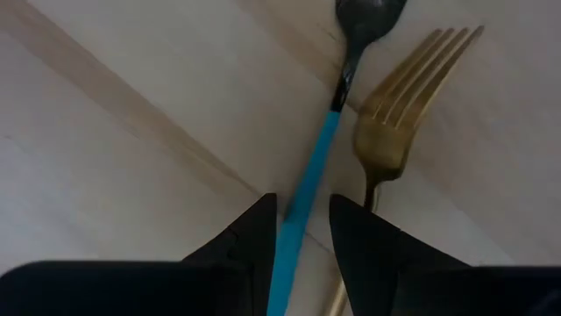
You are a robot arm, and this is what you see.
What's the planar correction from the current tool axis to the blue-handled utensil @ x=307, y=193? Use a full sentence.
Answer:
The sideways and vertical offset from the gripper's axis to the blue-handled utensil @ x=307, y=193 is 0.001 metres to the left and 0.006 metres up.
